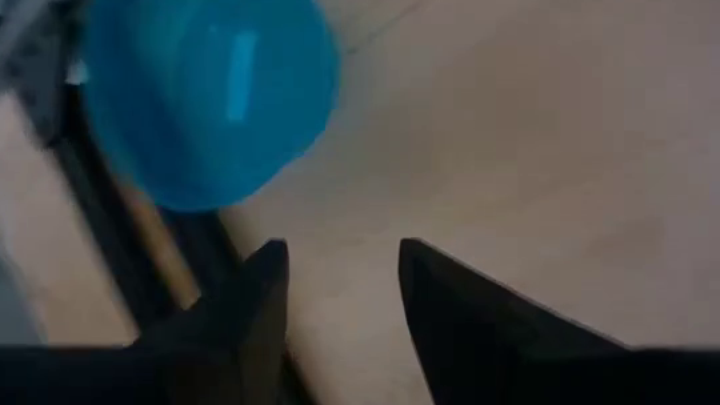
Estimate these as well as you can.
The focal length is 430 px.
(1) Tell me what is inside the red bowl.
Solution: The bowl is blue, not red, and looks empty.
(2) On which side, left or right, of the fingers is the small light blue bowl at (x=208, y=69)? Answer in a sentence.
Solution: Relative to the end effector, the small light blue bowl at (x=208, y=69) falls on the left.
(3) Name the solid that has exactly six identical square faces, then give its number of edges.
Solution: A cube, with 12 edges.
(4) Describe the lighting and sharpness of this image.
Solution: Dim and blurry.
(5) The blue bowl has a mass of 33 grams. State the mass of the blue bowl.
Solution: The blue bowl has a mass of 33 grams.
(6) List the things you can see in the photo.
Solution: A round blue bowl-like object, dark bars beside it, a pale brownish surface and two dark gripper fingers are in view.
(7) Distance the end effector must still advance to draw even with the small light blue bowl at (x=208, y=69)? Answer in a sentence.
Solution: In the pointing direction, the distance still to close between the jaws and the small light blue bowl at (x=208, y=69) is 4.9 inches.
